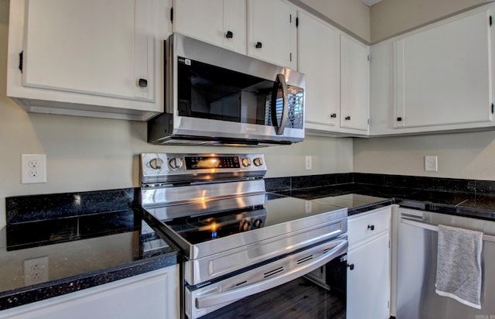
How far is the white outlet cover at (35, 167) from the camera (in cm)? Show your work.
Edges: (33, 154), (33, 183)
Actual size ≈ 12.1 cm
Size in pixels = 183 − 154 = 29 px
Focal length ≈ 240 px
Distance = focal length × actual size / size in pixels = 240 × 12.1 / 29 = 100.1 cm
